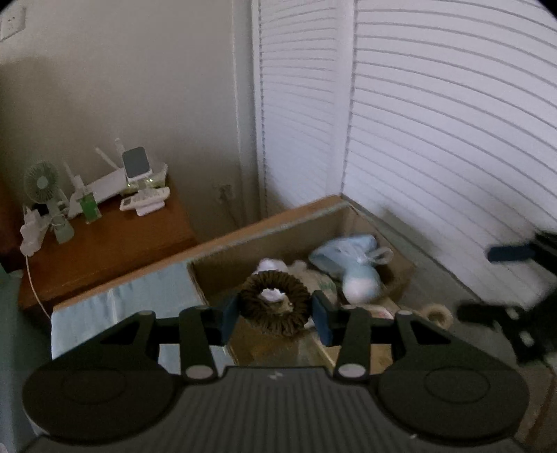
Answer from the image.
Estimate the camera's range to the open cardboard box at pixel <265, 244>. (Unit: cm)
The camera is 30.9 centimetres from the open cardboard box at pixel <265, 244>.
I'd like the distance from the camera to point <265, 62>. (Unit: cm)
It's roughly 65.5 centimetres from the lens.
